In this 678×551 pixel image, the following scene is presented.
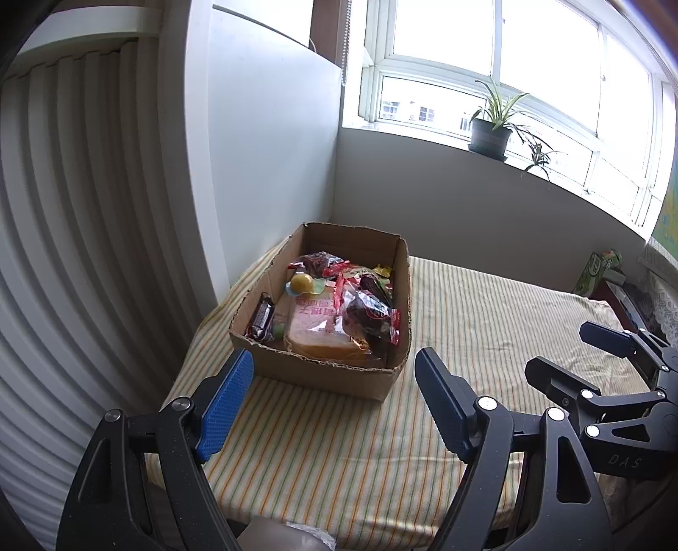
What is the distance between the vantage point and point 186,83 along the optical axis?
5.99 inches

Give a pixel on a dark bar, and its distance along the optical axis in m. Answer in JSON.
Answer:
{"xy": [262, 318], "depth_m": 0.272}

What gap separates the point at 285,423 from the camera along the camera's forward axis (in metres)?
0.22

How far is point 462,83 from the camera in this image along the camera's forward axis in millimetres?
1009

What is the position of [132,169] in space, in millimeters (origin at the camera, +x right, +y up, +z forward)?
(-239, 132, 219)

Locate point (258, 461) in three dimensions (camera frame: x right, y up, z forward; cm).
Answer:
(-6.7, -16.0, 18.3)

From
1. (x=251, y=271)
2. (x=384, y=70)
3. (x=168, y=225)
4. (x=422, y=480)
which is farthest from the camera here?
(x=384, y=70)

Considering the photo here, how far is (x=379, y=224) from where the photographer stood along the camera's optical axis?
0.89 metres

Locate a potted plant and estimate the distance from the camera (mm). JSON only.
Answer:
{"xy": [491, 131], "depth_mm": 604}

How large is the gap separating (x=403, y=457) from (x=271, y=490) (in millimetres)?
121

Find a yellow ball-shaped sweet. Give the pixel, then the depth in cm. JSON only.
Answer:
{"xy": [302, 281], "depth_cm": 29.6}

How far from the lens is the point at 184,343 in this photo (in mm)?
433

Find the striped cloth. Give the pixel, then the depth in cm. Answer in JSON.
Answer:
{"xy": [487, 305], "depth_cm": 37.3}

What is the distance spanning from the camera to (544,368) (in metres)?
0.10

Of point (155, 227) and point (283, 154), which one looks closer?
point (155, 227)

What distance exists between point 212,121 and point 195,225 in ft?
0.38

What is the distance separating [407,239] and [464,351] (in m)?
0.64

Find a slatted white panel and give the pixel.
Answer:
(63, 211)

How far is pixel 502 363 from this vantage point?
0.28 metres

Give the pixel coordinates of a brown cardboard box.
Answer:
(393, 292)

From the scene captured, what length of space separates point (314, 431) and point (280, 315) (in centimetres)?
15.7

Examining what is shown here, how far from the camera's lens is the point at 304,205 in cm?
60.0

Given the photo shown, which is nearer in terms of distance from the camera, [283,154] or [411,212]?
[283,154]
